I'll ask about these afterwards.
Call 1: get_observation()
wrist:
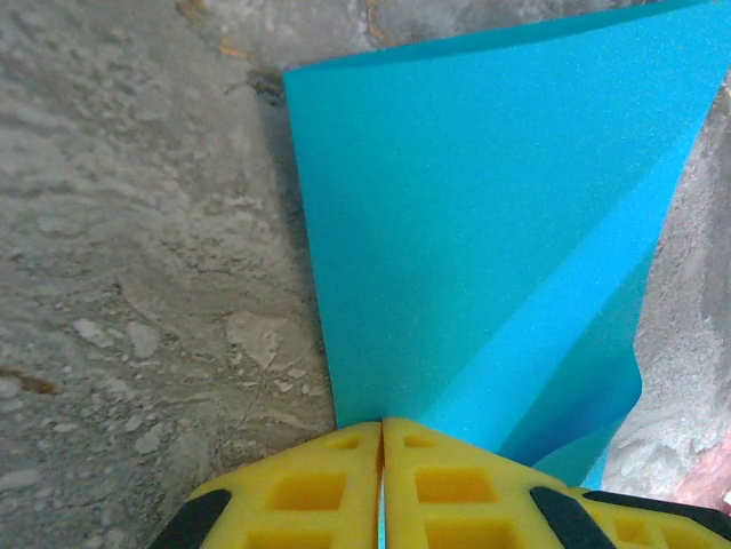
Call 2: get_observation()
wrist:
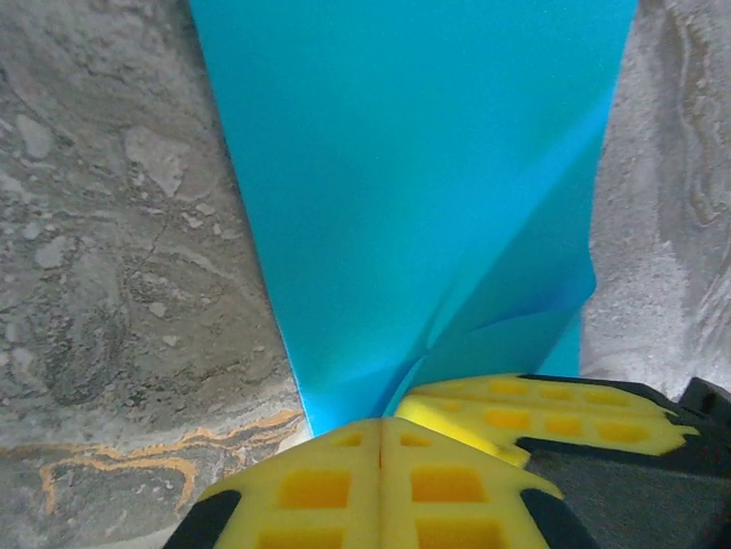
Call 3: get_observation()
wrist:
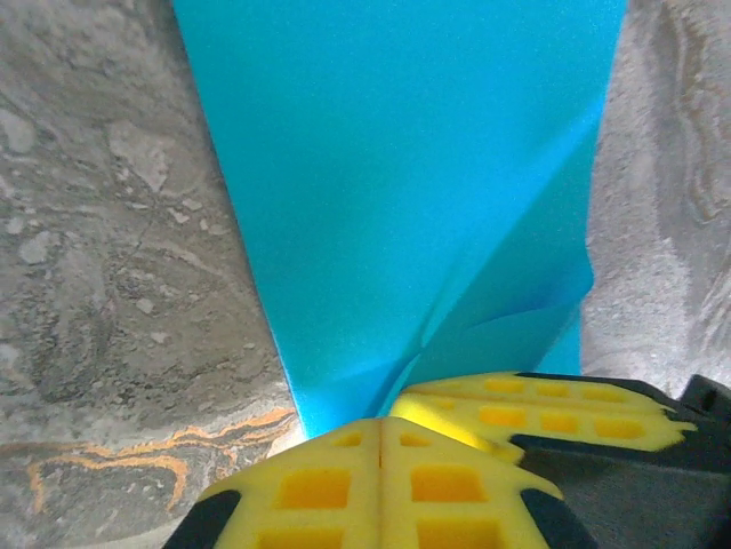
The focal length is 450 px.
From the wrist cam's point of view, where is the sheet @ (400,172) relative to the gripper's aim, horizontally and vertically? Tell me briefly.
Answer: Translate 0.005 m right and 0.051 m up.
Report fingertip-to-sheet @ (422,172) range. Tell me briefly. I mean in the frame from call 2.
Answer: I'd put it at 0.058 m.
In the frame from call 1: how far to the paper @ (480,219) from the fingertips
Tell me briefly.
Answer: 0.050 m.
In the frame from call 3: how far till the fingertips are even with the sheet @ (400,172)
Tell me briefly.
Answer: Something like 0.026 m.
